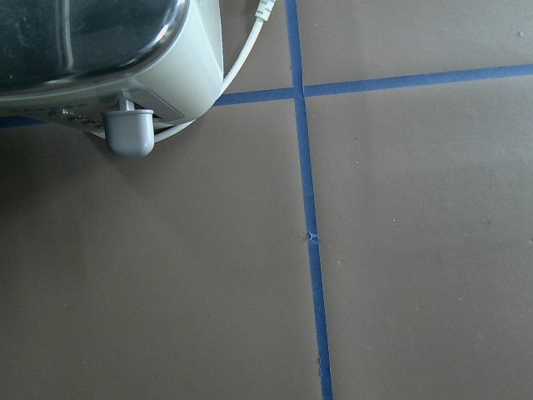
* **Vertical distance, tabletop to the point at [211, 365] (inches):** 0.0
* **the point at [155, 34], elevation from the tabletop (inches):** 7.0
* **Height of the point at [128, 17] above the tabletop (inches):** 7.1
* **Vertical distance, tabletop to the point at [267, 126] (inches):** 0.0
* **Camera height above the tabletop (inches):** 13.9
